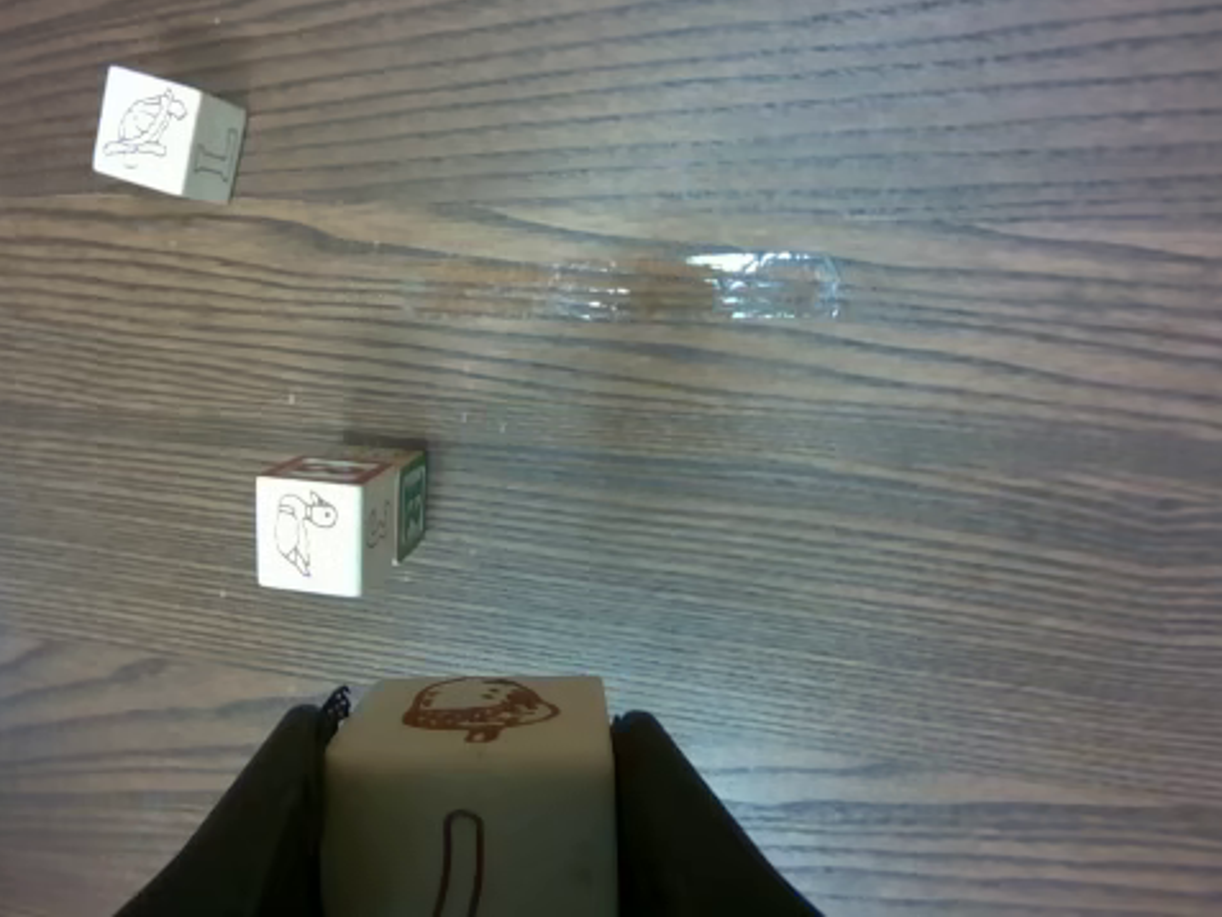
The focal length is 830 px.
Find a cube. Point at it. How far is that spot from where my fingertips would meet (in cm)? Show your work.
Where the fingertips would meet: at (498, 758), depth ≈ 9.5 cm
Cube: at (470, 764), depth ≈ 7.8 cm
Forward = object depth - fingertip depth = 7.8 - 9.5 = -1.7 cm
Right of the fingertips ≈ -0.3 cm
Down from the fingertips ≈ -0.6 cm
Distance = √(forward² + right² + down²) = √((-1.7)² + (-0.3)² + (-0.6)²) = 1.8 cm
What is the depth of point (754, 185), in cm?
23.7
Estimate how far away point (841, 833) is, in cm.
26.6
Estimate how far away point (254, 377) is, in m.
0.28
